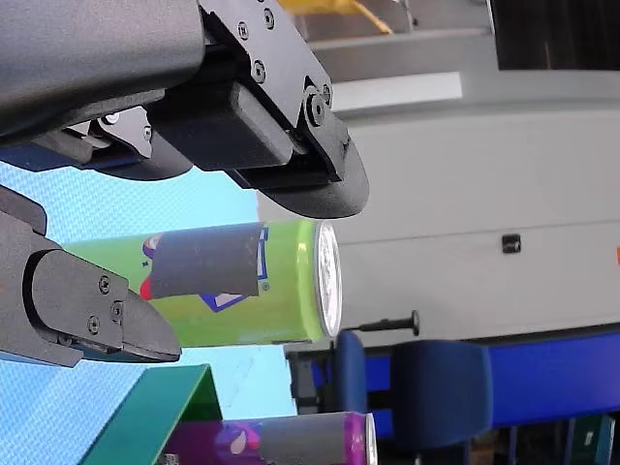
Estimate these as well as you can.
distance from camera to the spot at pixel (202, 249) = 1 ft.
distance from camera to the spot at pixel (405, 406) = 8 ft.
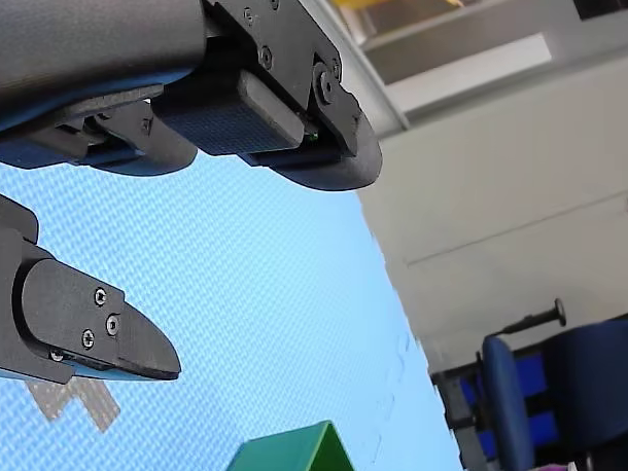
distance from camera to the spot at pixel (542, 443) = 10 ft.
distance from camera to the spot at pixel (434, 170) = 9 ft.
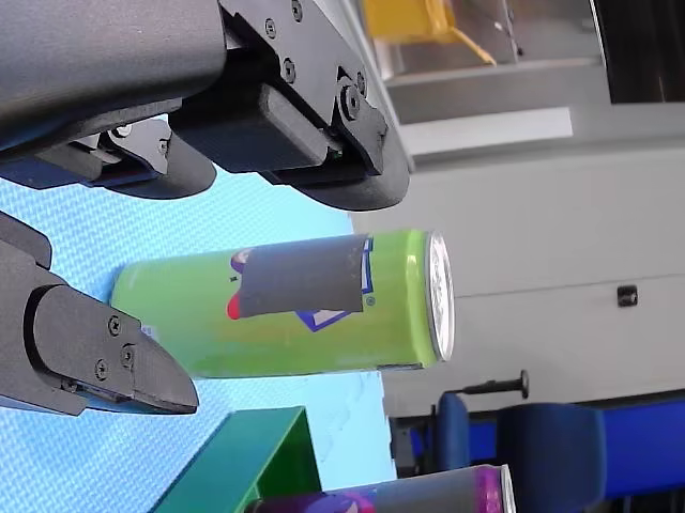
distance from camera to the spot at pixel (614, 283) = 8 ft.
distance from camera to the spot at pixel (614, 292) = 8 ft.
